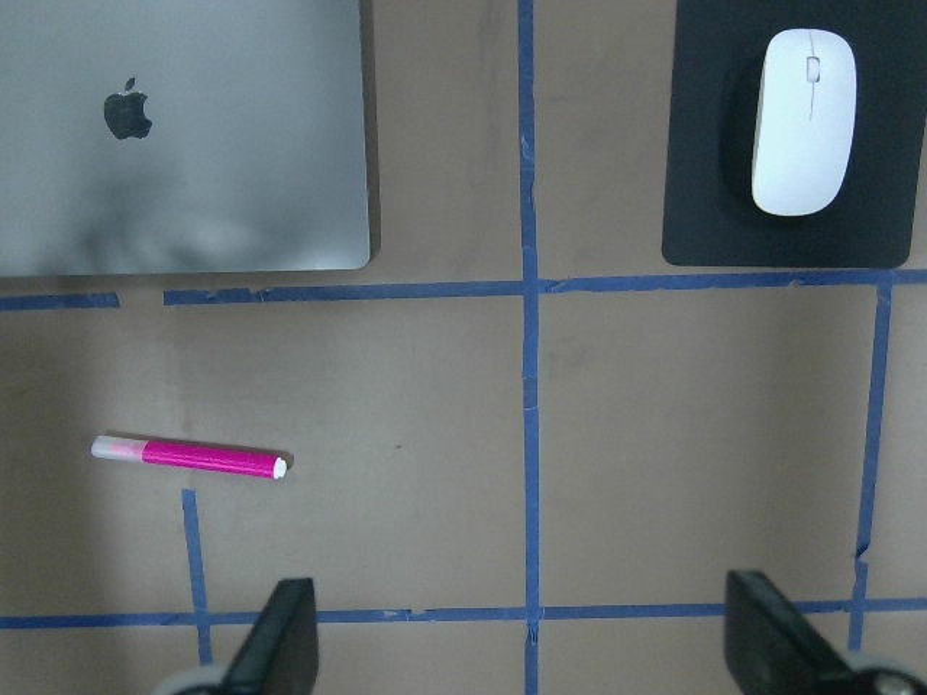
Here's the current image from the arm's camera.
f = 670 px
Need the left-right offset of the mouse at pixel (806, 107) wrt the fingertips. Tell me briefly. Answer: From here, 0.20m right.
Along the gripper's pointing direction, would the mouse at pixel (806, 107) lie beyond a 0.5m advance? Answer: No.
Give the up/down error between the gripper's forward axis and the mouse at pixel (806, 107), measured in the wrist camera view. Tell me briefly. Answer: Move 0.18m up.
